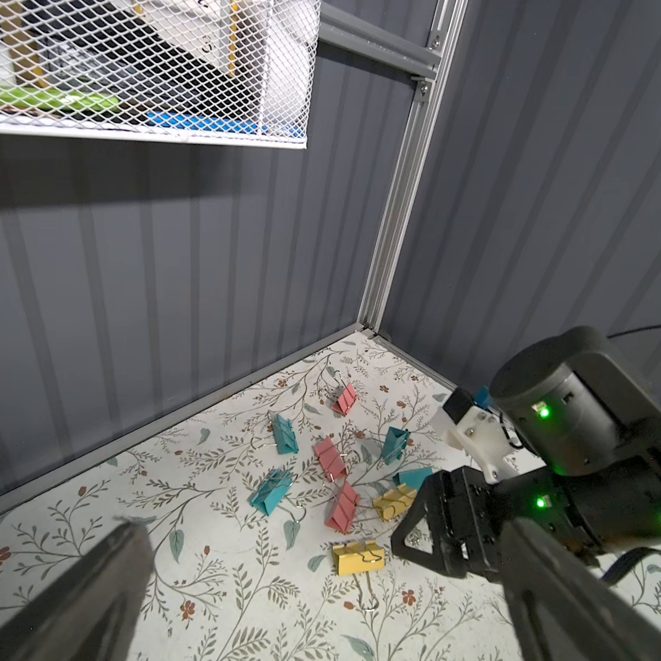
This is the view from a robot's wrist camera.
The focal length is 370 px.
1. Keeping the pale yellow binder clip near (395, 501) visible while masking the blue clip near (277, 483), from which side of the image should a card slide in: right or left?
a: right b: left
b
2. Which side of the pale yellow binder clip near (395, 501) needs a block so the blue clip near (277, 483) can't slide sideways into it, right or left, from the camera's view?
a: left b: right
a
